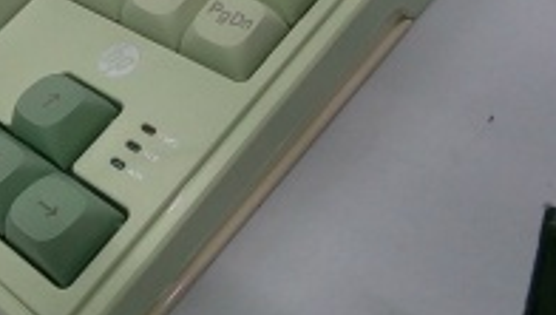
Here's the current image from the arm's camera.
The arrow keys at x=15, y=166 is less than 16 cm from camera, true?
yep
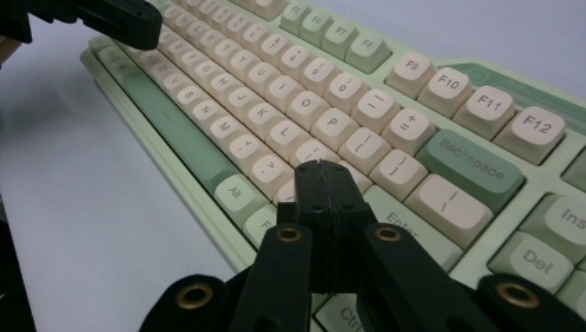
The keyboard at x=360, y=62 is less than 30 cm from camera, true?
yep
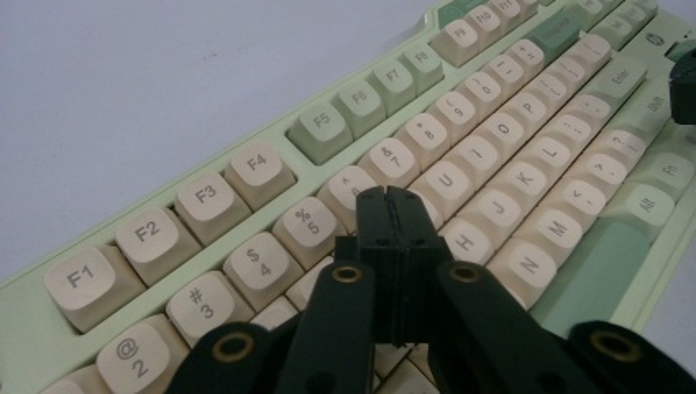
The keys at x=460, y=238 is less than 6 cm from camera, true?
nope
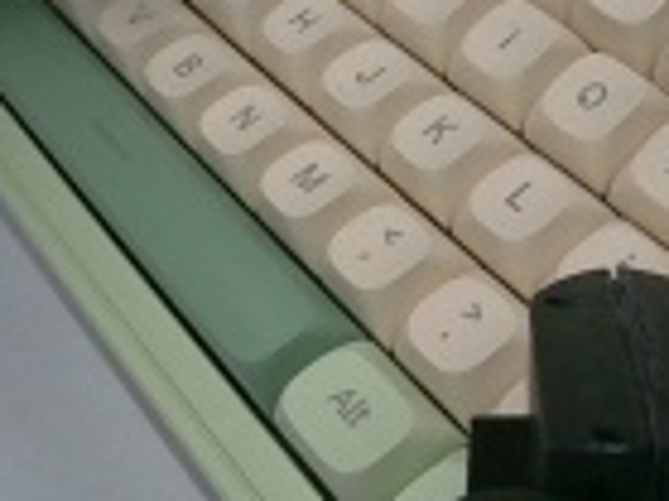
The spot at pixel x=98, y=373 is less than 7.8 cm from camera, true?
nope
